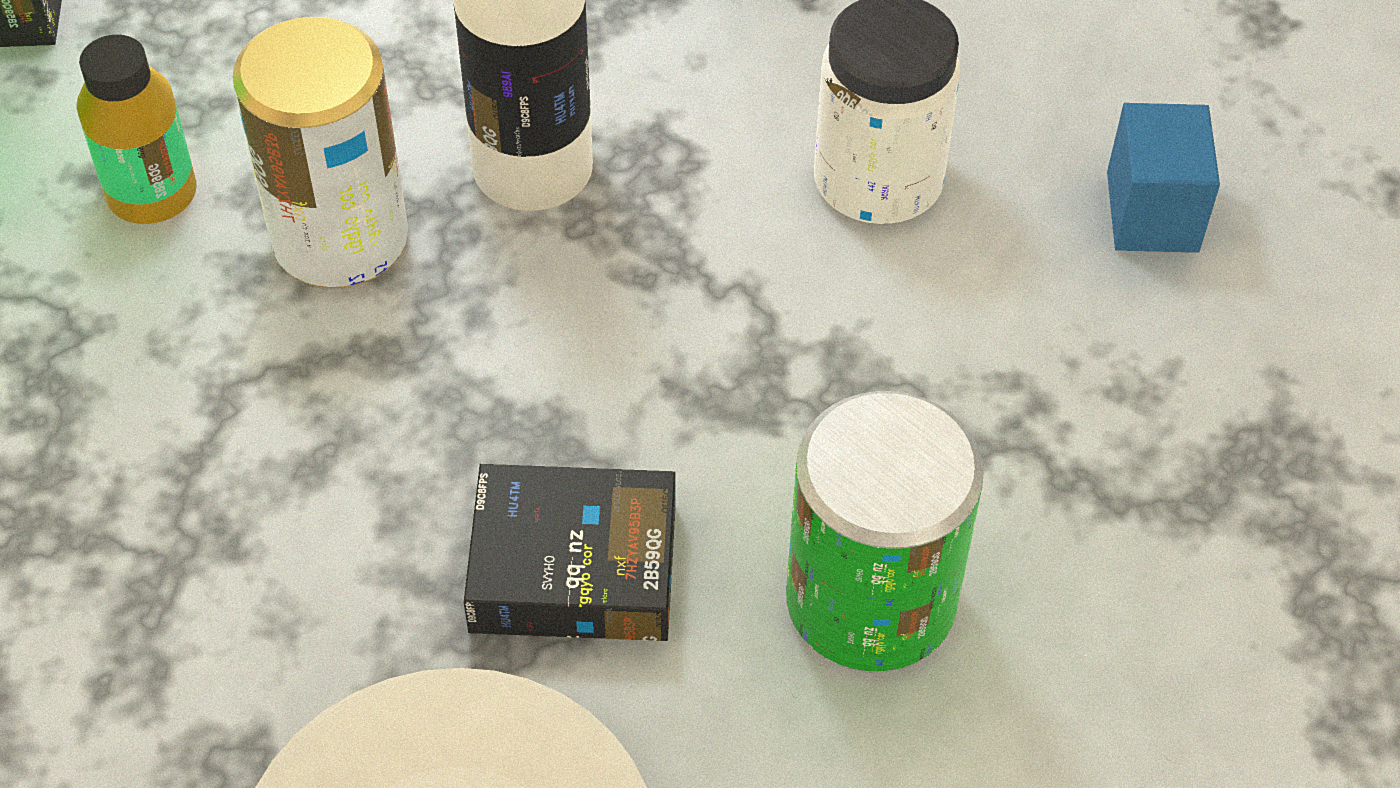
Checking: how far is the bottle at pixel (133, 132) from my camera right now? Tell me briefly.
Close to 1.036 m.
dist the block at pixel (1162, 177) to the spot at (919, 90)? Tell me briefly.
The distance is about 0.125 m.
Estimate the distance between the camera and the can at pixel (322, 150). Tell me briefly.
Looks like 0.982 m.
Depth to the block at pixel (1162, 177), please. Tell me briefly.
1.042 m or so.
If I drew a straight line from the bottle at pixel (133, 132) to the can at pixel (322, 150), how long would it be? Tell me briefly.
0.112 m or so.
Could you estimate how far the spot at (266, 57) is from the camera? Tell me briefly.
It's 0.986 m away.
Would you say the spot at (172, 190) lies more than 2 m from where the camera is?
nope
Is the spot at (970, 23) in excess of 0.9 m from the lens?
yep
